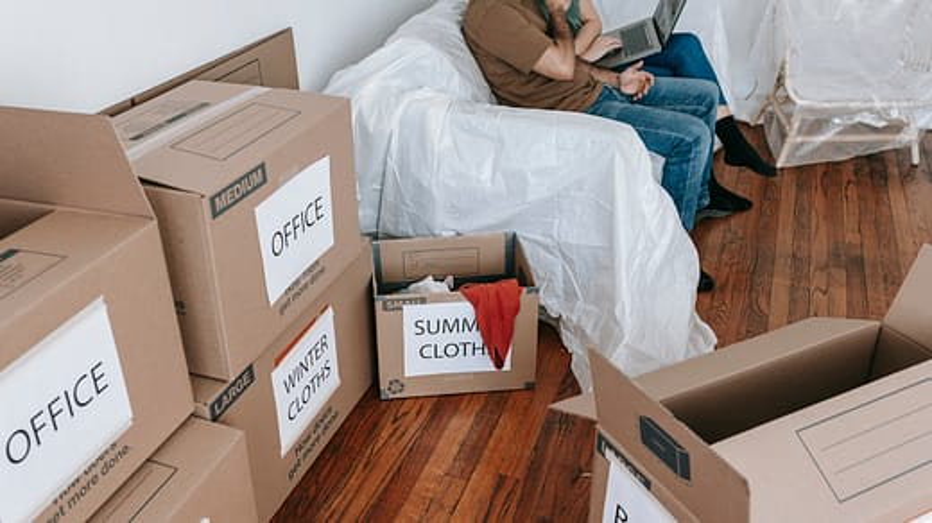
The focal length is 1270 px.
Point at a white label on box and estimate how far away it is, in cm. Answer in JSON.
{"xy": [294, 226], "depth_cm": 273.2}
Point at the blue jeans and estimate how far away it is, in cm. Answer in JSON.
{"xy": [673, 135], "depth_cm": 373.5}
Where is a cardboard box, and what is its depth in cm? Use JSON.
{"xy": [244, 210], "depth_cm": 254.3}
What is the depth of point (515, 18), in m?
3.50
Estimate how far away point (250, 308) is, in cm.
262.0
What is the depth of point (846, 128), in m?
4.72
